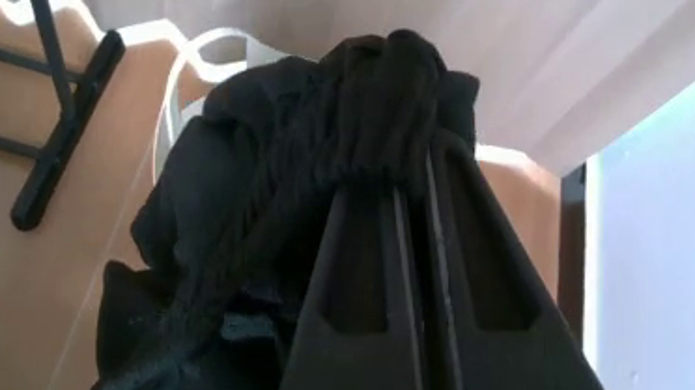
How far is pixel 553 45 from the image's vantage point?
3.272 feet

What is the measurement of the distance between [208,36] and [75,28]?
0.284 metres

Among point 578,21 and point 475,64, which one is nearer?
point 578,21

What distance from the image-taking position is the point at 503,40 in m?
1.016

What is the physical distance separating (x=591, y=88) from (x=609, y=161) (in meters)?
0.181

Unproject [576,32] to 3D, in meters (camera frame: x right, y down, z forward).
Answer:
(0.368, -0.261, 0.960)

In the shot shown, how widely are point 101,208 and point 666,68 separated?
3.189ft

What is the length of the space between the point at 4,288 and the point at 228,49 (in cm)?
56.6

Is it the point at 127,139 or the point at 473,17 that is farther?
the point at 127,139

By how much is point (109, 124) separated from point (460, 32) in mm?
654

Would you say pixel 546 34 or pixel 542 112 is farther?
pixel 542 112

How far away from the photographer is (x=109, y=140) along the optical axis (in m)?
1.113

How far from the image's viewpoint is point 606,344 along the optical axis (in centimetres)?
103.3

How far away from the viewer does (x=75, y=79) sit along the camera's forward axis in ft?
3.698

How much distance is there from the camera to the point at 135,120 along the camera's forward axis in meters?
1.144

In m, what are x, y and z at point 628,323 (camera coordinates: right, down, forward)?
(0.458, 0.209, 0.991)

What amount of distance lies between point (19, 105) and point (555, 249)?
106.9cm

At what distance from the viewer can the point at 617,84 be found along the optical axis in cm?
104.4

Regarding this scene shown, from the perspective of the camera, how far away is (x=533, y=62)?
1.048 m

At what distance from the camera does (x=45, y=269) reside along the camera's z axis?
0.991 meters

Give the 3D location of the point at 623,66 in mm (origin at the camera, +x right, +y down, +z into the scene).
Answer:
(462, -216, 1002)
